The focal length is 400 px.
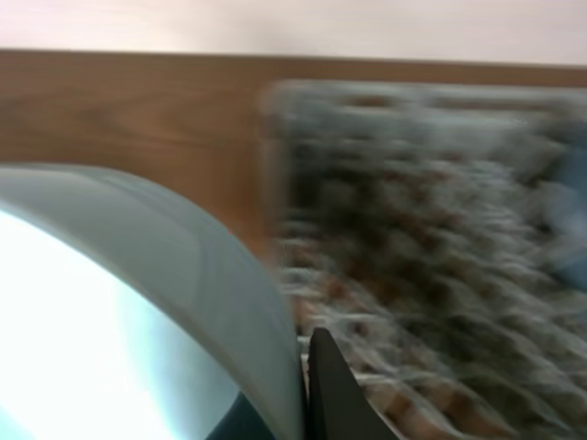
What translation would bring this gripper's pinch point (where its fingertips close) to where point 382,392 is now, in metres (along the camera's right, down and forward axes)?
(0.080, 0.126, 0.270)

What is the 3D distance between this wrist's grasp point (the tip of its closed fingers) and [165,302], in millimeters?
43

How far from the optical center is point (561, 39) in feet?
1.656

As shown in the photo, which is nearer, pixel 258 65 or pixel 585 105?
pixel 585 105

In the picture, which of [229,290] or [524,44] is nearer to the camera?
[229,290]

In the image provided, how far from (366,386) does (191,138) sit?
332mm

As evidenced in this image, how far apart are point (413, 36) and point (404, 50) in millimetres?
25

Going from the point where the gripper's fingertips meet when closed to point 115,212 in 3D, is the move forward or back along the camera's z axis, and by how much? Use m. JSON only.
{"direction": "back", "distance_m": 0.018}

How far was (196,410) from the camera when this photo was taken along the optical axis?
11.7 centimetres

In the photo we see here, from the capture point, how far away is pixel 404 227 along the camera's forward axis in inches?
16.73

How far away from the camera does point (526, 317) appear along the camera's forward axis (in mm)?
389

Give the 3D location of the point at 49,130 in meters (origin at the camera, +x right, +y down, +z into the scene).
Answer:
(-0.286, -0.106, 0.469)

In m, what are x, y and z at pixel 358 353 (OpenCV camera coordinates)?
(0.062, 0.126, 0.373)

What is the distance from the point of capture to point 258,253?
422mm

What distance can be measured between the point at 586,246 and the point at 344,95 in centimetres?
26.5

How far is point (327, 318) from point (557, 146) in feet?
1.020

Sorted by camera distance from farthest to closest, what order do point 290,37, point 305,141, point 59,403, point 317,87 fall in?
point 290,37, point 305,141, point 317,87, point 59,403

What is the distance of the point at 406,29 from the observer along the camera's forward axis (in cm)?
49.2

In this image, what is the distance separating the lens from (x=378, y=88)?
39.1cm

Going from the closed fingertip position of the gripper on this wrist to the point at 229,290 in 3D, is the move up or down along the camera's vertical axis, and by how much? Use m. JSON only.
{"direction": "up", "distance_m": 0.020}

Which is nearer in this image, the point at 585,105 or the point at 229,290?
the point at 229,290

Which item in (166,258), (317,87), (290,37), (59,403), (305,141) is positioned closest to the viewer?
(166,258)

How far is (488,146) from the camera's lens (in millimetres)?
445

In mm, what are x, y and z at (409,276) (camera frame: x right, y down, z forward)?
(119, 58, 405)

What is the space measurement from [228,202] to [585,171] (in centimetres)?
34.4

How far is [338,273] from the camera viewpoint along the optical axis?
405 millimetres

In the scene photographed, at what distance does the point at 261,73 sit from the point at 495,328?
0.406 m
